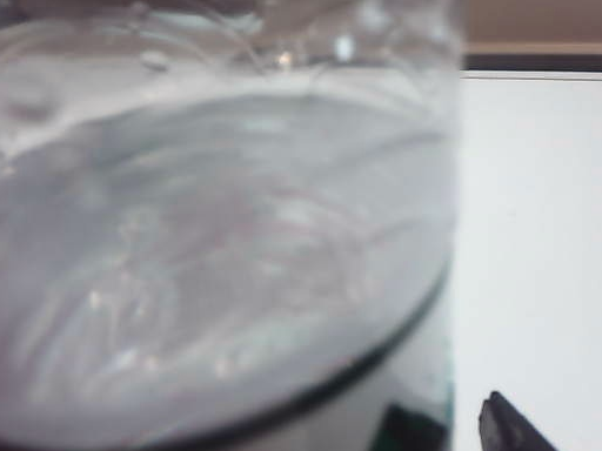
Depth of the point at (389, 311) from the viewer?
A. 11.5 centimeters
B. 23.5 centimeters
B
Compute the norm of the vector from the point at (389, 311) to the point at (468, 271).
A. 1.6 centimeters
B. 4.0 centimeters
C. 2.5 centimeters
B
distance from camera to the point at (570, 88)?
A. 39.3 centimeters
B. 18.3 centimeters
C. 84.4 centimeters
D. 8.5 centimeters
A
